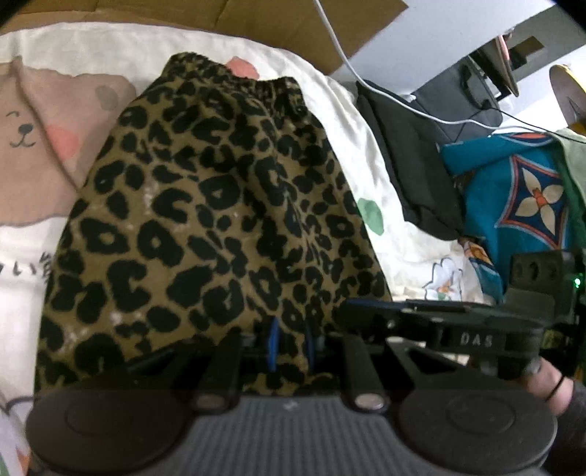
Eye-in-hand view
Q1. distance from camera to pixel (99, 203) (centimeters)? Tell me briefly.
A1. 13.0 cm.

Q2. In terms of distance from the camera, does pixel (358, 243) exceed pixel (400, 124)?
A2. no

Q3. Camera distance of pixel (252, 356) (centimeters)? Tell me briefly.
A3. Maybe 9.1 cm.

